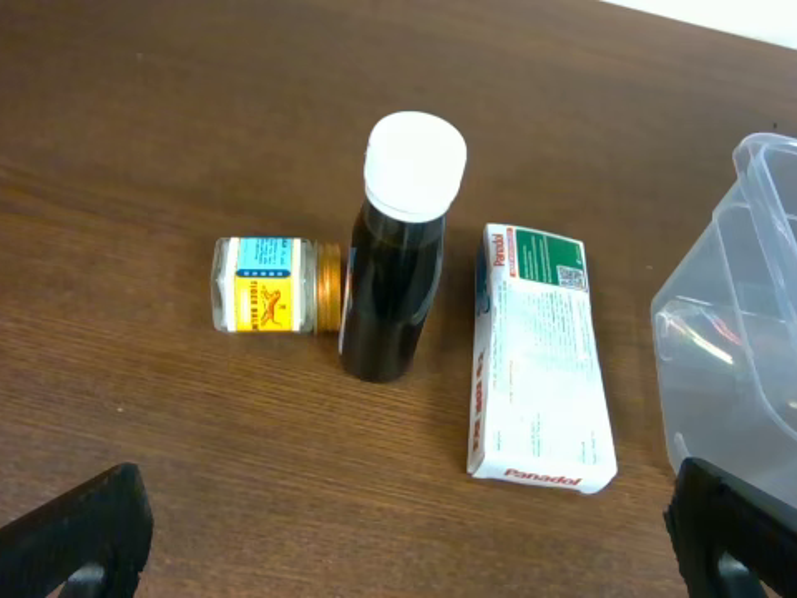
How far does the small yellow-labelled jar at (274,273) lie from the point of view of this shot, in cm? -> 21.2 centimetres
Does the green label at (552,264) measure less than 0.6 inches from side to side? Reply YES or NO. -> NO
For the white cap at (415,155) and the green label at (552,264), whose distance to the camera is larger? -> The green label
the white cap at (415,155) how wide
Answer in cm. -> 2.9 centimetres
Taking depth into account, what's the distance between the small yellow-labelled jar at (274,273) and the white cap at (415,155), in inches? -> 3.2 inches
